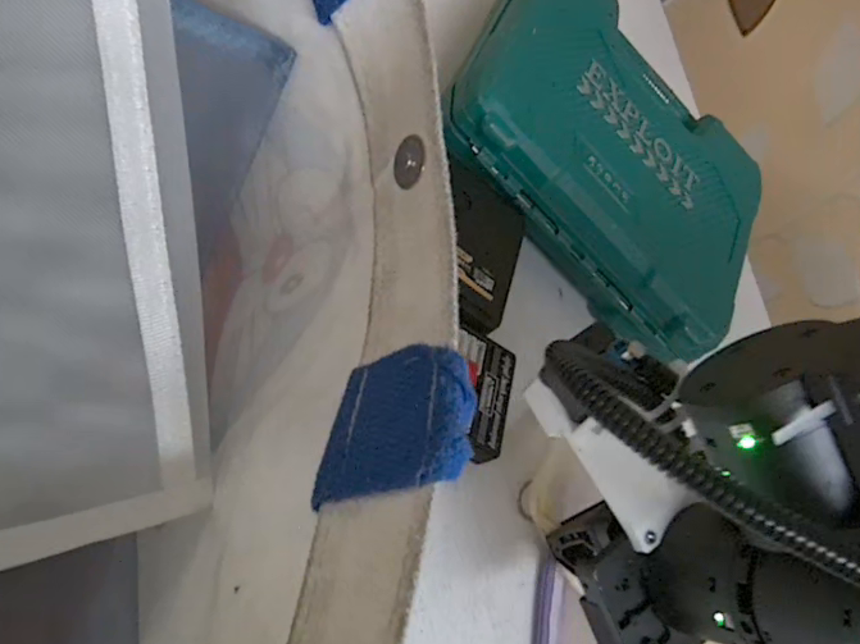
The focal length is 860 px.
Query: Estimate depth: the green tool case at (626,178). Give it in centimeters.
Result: 56.0 cm.
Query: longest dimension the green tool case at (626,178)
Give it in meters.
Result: 0.242 m.
